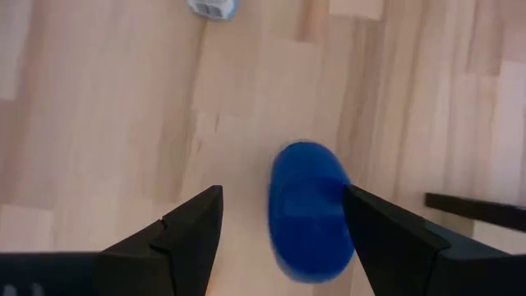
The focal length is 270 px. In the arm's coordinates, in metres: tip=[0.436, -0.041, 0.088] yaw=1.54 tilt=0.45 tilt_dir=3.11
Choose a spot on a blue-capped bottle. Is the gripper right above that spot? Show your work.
Blue-capped bottle: at (311, 210)
Spot straight below the gripper: (284, 193)
Gap right in the image ≈ 0.011 m
Gap up in the image ≈ -0.008 m
Image right, in the arm's axes = (cos(yaw), sin(yaw)) = (cos(1.54), sin(1.54)) = (0.031, 1.000)
Image up, in the arm's axes = (-sin(yaw), cos(yaw)) = (-1.000, 0.031)
Move = gap right * image right + gap up * image up = 0.011 * (0.031, 1.000) + (-0.008) * (-1.000, 0.031) = (0.008, 0.011) m
Target = tip + move = (0.436, -0.041) + (0.008, 0.011) = (0.444, -0.030) m
Distance to move = sqrt(0.008^2 + 0.011^2) = 0.014 m
Lined up (within 0.02 m)? 0.014 < 0.02, so yes
